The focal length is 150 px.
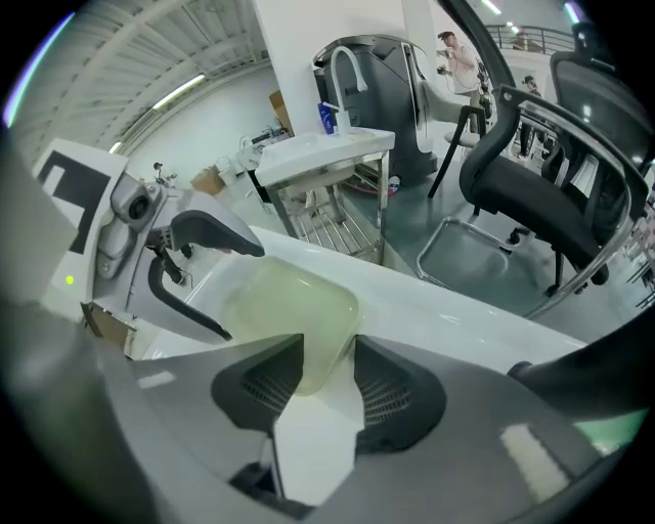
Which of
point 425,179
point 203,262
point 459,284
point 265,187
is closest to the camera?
point 265,187

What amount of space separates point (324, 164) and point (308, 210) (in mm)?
912

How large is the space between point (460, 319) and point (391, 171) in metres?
1.076

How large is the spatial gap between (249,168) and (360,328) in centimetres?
178.3

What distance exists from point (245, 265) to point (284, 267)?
58mm

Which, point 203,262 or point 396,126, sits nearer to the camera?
point 396,126

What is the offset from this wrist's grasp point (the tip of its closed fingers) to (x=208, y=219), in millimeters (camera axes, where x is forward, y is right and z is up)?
(11, -105, 89)

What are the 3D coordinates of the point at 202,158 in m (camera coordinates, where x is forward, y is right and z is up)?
(2.939, -3.408, 2.682)

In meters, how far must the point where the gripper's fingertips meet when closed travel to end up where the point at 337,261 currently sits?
0.068

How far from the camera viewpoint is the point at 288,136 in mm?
1279

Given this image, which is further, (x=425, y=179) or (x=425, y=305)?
(x=425, y=179)

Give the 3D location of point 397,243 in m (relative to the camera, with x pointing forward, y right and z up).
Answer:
(0.747, 0.341, 0.082)

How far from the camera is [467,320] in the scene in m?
0.091

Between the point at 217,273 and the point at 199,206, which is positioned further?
the point at 217,273

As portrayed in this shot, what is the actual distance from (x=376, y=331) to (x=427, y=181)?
1358 mm

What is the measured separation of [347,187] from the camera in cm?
115.1

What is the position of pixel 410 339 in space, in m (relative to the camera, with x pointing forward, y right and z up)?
(0.099, 0.059, -0.059)

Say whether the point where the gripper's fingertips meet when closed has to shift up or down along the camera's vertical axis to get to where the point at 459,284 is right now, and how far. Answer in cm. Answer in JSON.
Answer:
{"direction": "down", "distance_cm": 5.5}

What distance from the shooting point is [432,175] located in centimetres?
108.0

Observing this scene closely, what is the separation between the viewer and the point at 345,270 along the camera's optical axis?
14.2 cm

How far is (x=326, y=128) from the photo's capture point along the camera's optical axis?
695mm

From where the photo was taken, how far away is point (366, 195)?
3.394ft

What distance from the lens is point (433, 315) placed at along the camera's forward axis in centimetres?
10.2

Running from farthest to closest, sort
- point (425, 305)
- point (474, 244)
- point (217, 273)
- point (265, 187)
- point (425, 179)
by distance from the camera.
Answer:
point (425, 179) → point (474, 244) → point (265, 187) → point (217, 273) → point (425, 305)

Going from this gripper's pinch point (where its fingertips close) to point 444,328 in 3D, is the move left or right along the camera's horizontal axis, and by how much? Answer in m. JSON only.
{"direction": "right", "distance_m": 0.093}

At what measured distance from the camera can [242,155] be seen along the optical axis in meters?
1.220

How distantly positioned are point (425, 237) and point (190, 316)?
887mm
